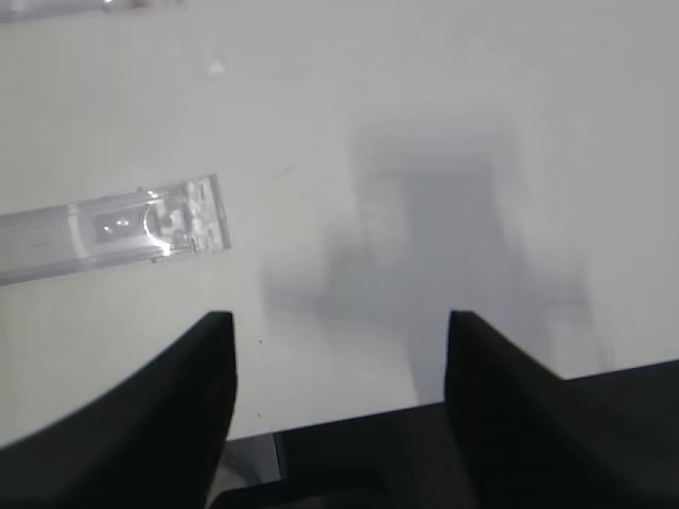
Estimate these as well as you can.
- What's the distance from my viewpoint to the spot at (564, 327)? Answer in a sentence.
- Looking through the camera, the spot at (564, 327) is about 0.270 m away.
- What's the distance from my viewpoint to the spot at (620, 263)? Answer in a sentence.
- Looking through the camera, the spot at (620, 263) is about 0.271 m away.
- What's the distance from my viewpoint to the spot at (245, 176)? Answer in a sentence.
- Looking through the camera, the spot at (245, 176) is about 0.260 m away.
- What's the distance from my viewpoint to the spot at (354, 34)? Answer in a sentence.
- Looking through the camera, the spot at (354, 34) is about 0.261 m away.
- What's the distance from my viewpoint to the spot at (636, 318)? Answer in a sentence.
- Looking through the camera, the spot at (636, 318) is about 0.272 m away.
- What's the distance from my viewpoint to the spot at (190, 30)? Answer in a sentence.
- Looking through the camera, the spot at (190, 30) is about 0.256 m away.
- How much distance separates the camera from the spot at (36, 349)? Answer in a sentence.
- Looking through the camera, the spot at (36, 349) is about 0.254 m away.
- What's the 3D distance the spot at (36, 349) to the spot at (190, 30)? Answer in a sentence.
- The spot at (190, 30) lies at a distance from the spot at (36, 349) of about 0.173 m.
